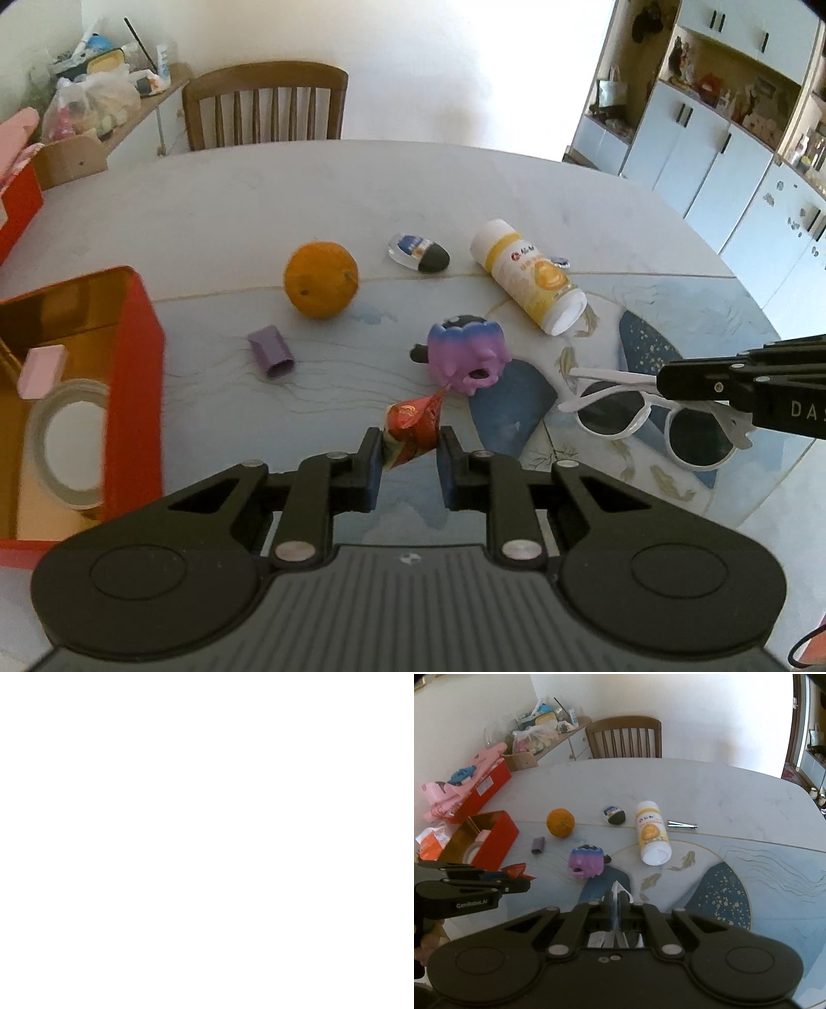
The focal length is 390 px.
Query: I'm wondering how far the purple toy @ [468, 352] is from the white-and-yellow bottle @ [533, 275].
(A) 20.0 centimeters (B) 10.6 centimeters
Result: (B) 10.6 centimeters
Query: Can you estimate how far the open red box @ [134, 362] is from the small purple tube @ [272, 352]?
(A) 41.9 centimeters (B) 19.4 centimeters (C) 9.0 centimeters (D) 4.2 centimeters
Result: (C) 9.0 centimeters
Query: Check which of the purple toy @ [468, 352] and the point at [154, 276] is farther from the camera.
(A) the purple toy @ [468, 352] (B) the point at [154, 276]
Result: (B) the point at [154, 276]
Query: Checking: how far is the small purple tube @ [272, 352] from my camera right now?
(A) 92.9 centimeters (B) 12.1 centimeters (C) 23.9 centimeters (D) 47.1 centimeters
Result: (C) 23.9 centimeters
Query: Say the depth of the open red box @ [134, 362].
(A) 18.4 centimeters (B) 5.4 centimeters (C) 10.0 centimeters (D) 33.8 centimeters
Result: (A) 18.4 centimeters
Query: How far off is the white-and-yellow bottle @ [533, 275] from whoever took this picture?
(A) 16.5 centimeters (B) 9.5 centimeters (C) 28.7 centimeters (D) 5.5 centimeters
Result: (C) 28.7 centimeters
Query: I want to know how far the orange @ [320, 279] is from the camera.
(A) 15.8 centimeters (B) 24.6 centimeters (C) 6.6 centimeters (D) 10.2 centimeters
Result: (B) 24.6 centimeters
